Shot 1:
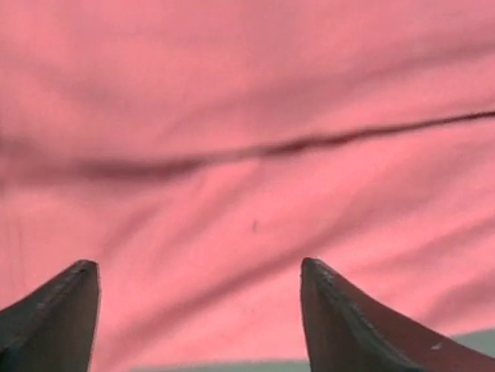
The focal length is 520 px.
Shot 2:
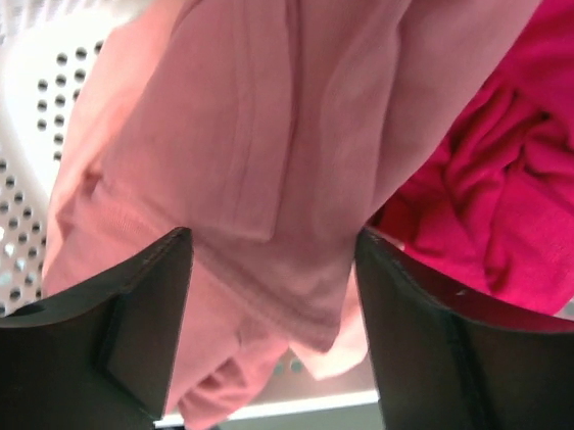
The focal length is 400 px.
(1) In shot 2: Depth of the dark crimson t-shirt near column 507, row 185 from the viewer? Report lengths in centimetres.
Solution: 17 cm
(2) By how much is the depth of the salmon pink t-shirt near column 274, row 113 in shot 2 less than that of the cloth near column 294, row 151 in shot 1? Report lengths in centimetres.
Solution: 14 cm
